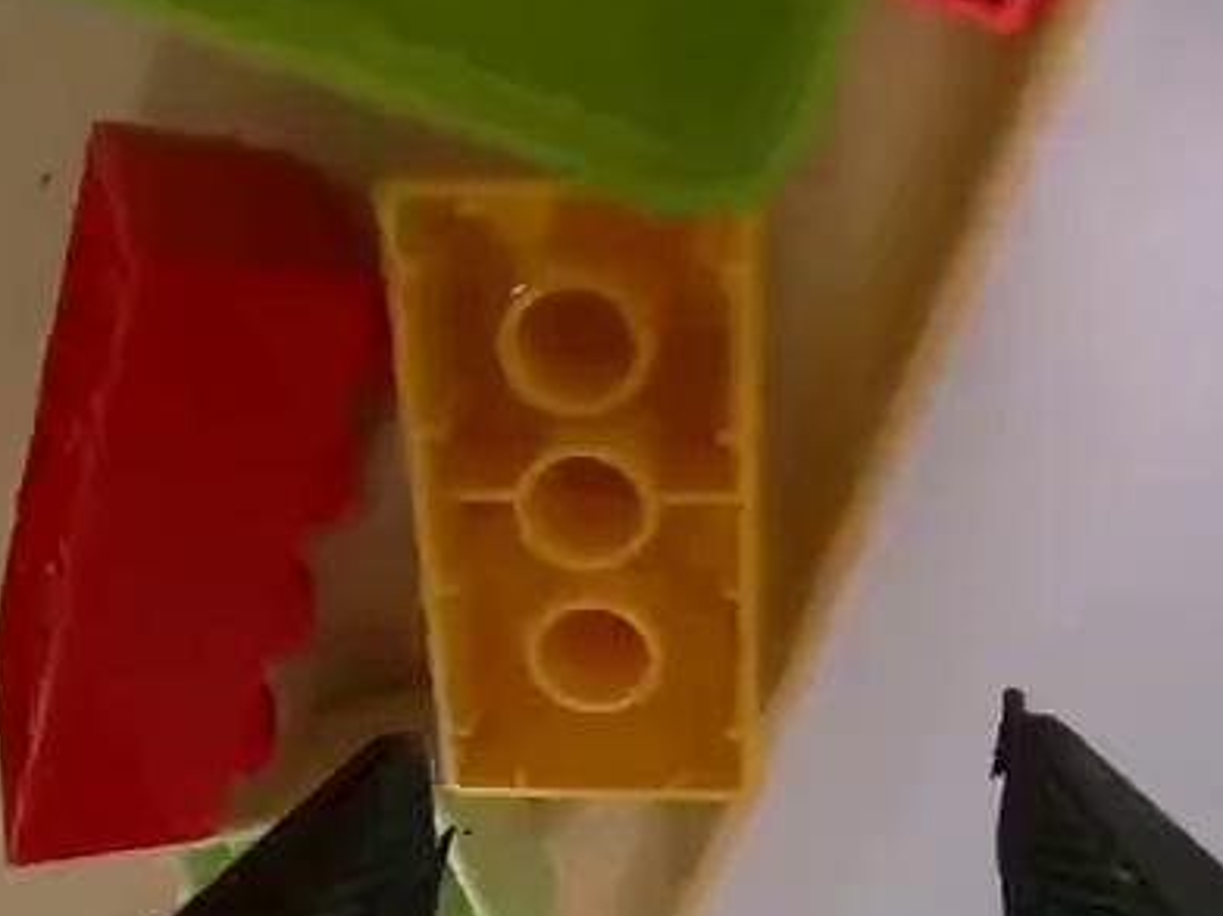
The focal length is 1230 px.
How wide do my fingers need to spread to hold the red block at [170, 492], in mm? roughly 27 mm
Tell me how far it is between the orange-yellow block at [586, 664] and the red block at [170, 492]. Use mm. roughly 43 mm
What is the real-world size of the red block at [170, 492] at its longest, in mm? roughly 70 mm
